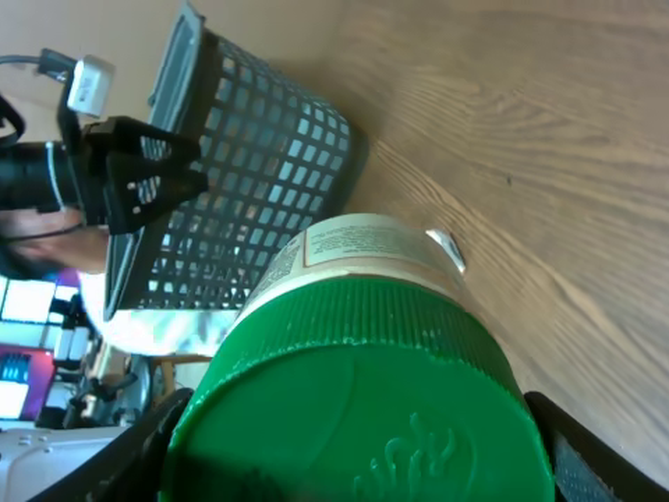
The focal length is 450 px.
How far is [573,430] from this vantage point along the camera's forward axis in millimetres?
68

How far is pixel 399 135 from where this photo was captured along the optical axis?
627mm

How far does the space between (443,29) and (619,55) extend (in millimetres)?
277

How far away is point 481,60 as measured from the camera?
0.519 metres

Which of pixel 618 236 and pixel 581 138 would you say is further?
pixel 581 138

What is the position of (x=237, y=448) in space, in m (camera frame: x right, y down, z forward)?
(-0.014, 0.030, 0.069)

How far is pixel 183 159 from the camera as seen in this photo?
1.601 feet

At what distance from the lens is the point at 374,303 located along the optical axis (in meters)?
0.074

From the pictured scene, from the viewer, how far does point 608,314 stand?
332 millimetres

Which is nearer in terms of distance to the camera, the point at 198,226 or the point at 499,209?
the point at 499,209

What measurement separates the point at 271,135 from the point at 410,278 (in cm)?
54.2

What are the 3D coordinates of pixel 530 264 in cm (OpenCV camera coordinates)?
(18.0, 1.2, 40.2)

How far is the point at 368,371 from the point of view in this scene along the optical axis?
6.5 centimetres

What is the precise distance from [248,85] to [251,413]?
0.542 m

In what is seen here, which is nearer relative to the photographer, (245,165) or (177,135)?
(177,135)

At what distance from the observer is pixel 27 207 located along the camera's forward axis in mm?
400

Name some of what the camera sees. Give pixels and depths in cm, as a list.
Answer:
- green lid (365,398): 6.6 cm

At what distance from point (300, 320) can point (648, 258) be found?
0.341 m
